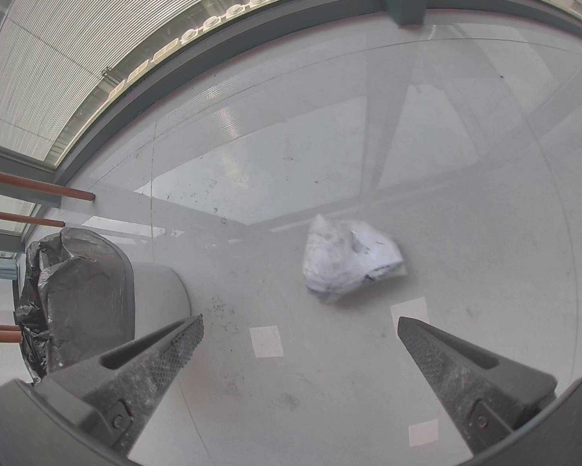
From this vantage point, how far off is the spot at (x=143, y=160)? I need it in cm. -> 42.4 cm
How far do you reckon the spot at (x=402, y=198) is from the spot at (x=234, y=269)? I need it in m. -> 0.272 m
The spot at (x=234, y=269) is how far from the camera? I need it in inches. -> 12.6 in
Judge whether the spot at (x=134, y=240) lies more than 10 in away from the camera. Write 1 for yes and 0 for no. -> 1
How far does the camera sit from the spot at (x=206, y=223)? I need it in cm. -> 34.4 cm
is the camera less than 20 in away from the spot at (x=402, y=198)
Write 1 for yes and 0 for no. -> 1
